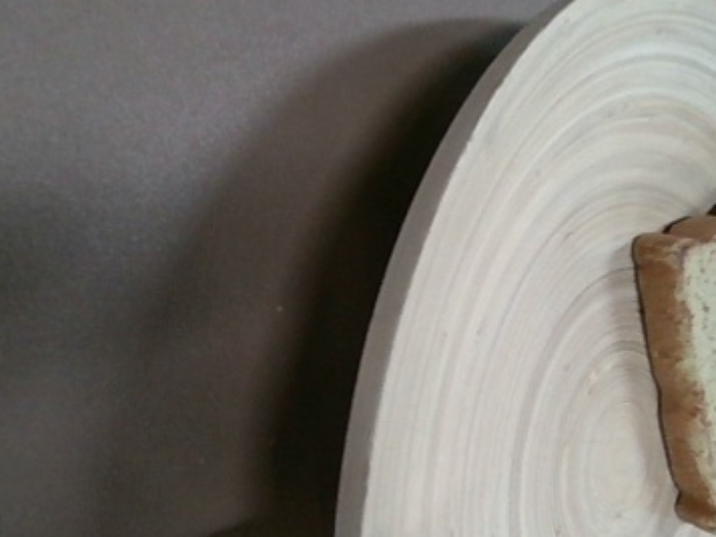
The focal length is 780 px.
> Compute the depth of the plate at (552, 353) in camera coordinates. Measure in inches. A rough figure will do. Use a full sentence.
Looking through the camera, the plate at (552, 353) is about 9 inches away.
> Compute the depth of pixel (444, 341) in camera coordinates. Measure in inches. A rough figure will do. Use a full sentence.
Looking through the camera, pixel (444, 341) is about 7 inches away.
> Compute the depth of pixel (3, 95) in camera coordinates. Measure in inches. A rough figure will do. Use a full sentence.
Looking through the camera, pixel (3, 95) is about 6 inches away.
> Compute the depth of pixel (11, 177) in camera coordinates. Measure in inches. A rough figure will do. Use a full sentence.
Looking through the camera, pixel (11, 177) is about 6 inches away.
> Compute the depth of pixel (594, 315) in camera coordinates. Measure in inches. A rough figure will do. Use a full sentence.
Looking through the camera, pixel (594, 315) is about 10 inches away.
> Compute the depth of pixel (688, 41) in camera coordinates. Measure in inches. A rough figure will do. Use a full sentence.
Looking through the camera, pixel (688, 41) is about 9 inches away.
